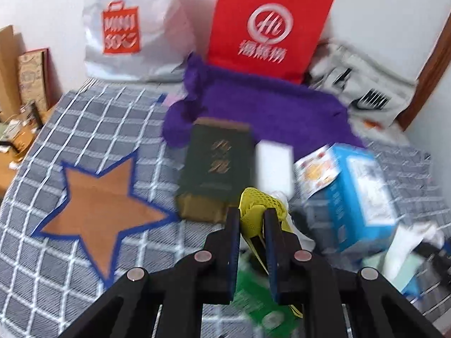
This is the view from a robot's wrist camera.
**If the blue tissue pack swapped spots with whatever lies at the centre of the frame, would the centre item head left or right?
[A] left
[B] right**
B

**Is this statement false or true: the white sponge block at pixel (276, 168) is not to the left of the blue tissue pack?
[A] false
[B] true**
A

